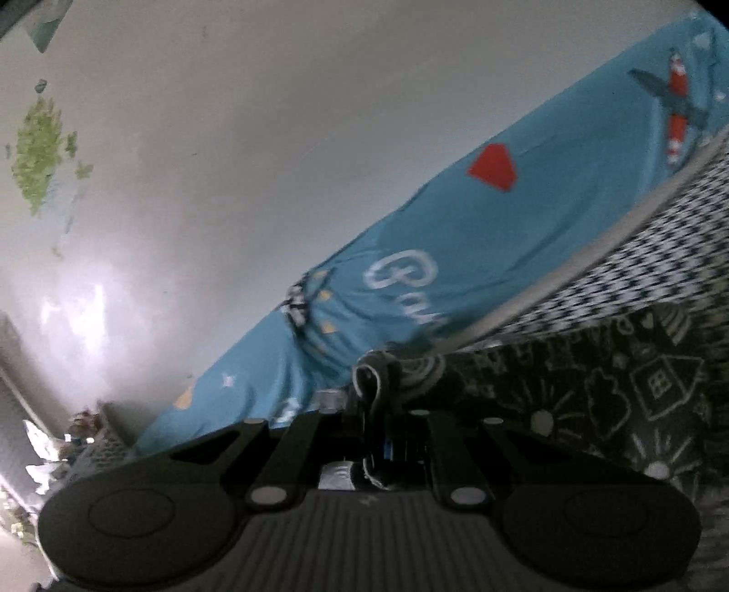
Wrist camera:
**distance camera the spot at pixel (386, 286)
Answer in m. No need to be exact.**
0.42 m

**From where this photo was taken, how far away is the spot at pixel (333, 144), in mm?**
450 mm

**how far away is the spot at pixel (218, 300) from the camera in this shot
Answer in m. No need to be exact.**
0.59 m

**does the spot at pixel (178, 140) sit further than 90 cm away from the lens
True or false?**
false

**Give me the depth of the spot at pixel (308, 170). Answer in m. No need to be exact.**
0.47 m

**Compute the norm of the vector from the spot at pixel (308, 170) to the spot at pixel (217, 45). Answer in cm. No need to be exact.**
29 cm

